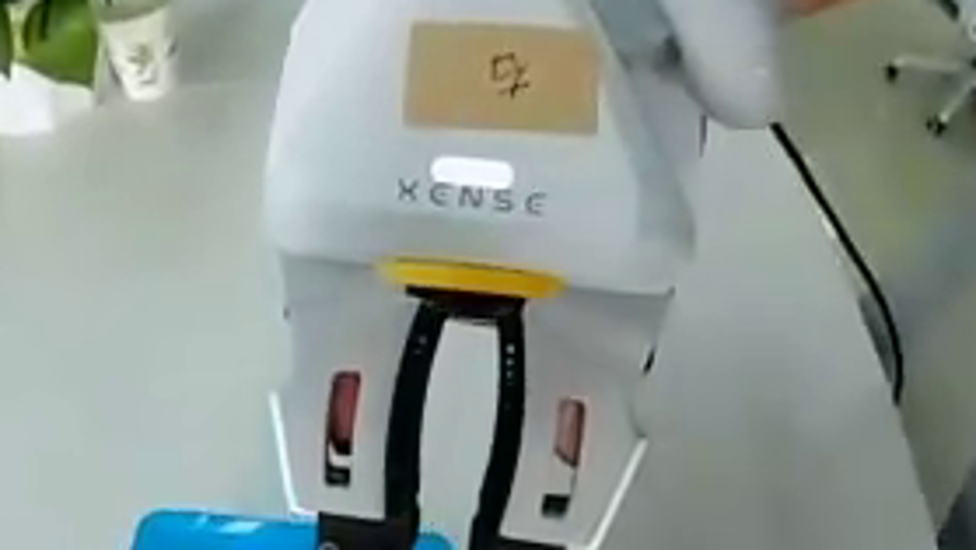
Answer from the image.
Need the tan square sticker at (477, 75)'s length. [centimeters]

Roughly 2.5 centimeters.

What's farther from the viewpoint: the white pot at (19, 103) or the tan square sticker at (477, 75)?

It would be the white pot.

